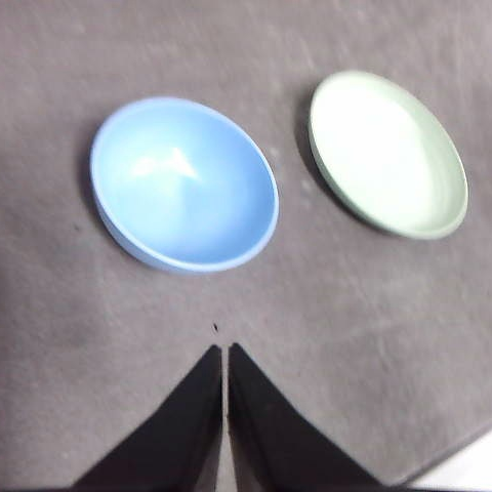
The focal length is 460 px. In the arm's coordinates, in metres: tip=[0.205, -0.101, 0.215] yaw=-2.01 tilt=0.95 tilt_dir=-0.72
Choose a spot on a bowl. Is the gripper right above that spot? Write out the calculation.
Bowl: at (186, 186)
Going straight down, the gripper lands at: (106, 454)
Error right in the image ≈ 0.035 m
Error up in the image ≈ 0.202 m
Image right, in the arm's axes = (cos(yaw), sin(yaw)) = (cos(-2.01), sin(-2.01)) = (-0.425, -0.905)
Image up, in the arm's axes = (-sin(yaw), cos(yaw)) = (0.905, -0.425)
Move = error right × image right + error up × image up = 0.035 × (-0.425, -0.905) + 0.202 × (0.905, -0.425) = (0.168, -0.118) m
Target = tip + move = (0.205, -0.101) + (0.168, -0.118) = (0.373, -0.219) m
Length of the move = √(0.168² + (-0.118)²) = 0.205 m
Lined up (within 0.02 m)? 0.205 ≥ 0.02, so no
